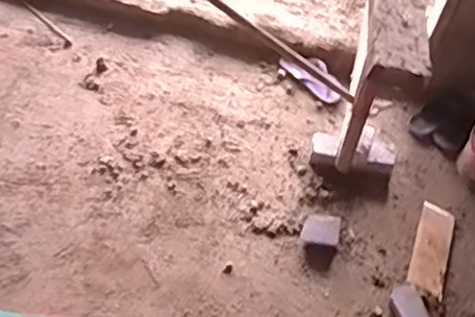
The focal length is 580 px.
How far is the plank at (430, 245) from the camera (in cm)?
162.3
